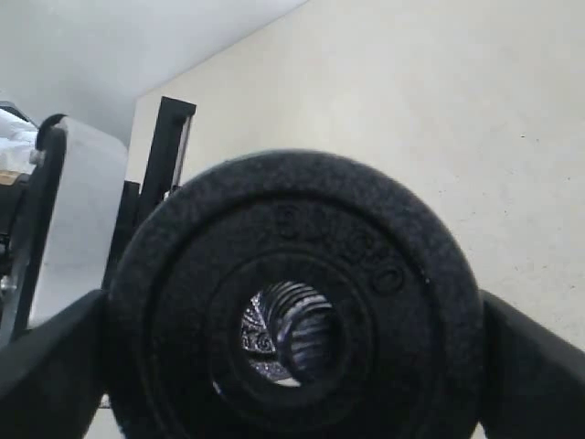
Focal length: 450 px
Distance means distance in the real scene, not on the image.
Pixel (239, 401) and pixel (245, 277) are 3cm apart.
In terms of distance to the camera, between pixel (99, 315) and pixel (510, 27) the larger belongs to pixel (510, 27).
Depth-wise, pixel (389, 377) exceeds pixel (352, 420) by 3cm.
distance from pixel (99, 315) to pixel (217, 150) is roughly 53cm
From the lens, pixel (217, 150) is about 61cm away.
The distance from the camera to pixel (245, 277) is 9cm.
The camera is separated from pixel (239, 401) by 7cm.
